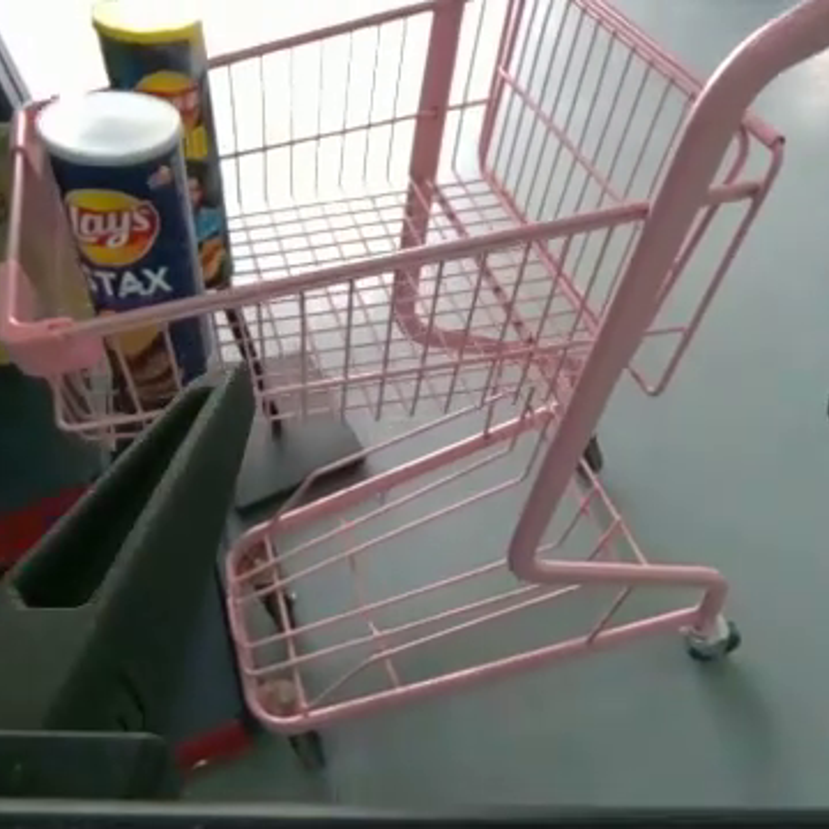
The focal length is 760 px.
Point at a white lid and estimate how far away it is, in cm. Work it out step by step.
Position in the image: (102, 127)
Edges: (37, 127), (180, 127)
Size in pixels = 180 − 37 = 143 px
Physical size ≈ 6.8 cm
Depth = focal length × physical size ÷ size in pixels = 760 × 6.8 ÷ 143 = 36.1 cm
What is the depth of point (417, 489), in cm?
117.1
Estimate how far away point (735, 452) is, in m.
1.281
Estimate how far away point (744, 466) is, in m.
1.262
